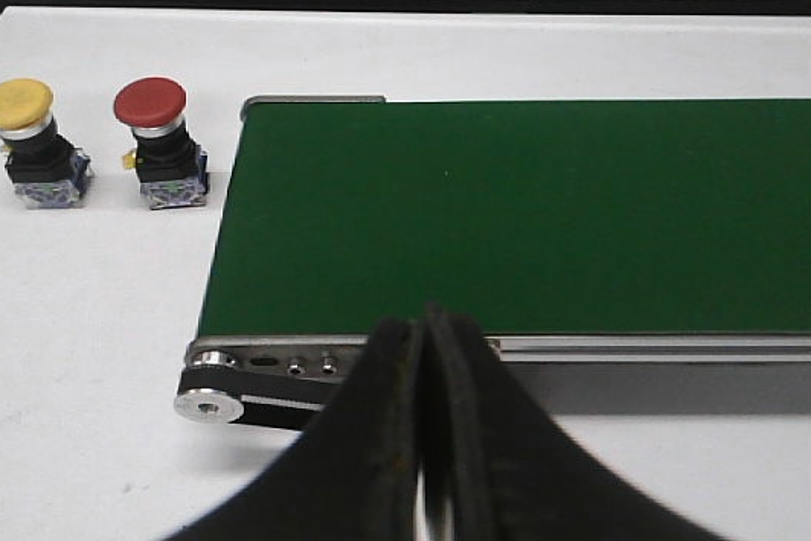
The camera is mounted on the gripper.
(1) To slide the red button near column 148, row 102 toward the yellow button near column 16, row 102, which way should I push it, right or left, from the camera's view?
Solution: Left
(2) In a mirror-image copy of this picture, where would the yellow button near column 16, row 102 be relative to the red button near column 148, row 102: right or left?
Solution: Right
